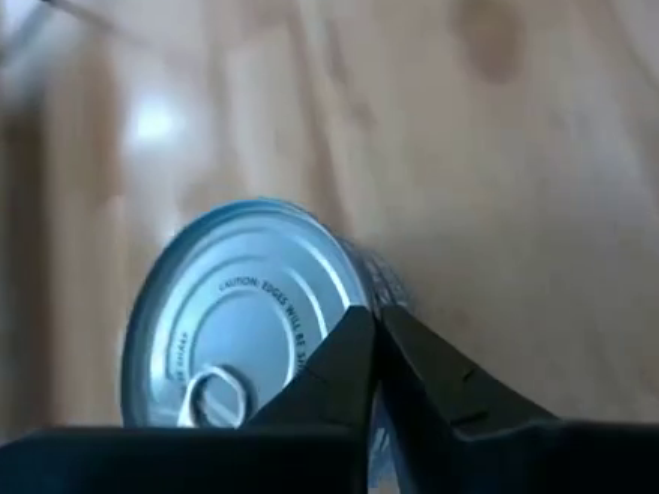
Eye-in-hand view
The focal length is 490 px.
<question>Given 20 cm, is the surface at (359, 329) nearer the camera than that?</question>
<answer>yes</answer>
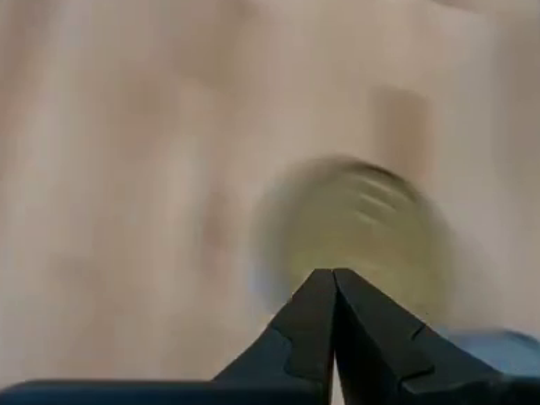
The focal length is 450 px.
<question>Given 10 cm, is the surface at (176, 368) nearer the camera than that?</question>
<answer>no</answer>
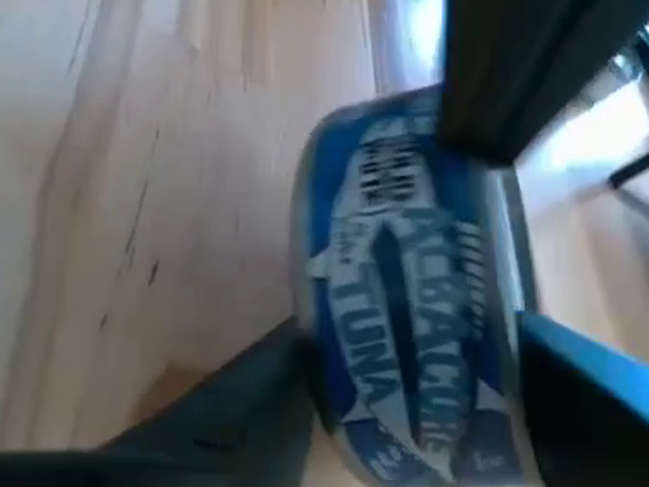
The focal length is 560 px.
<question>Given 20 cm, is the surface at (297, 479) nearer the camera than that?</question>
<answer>yes</answer>
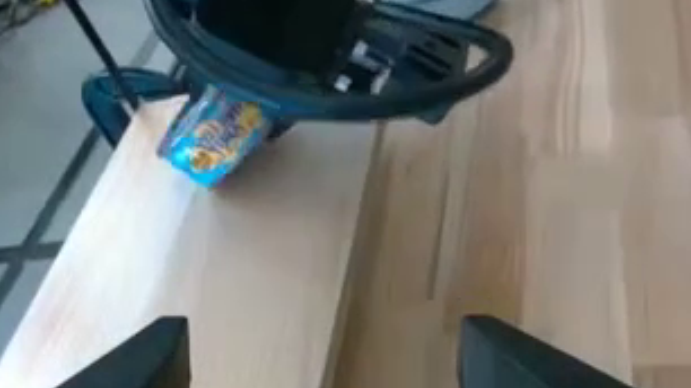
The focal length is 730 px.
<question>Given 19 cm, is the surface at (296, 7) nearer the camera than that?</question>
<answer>no</answer>
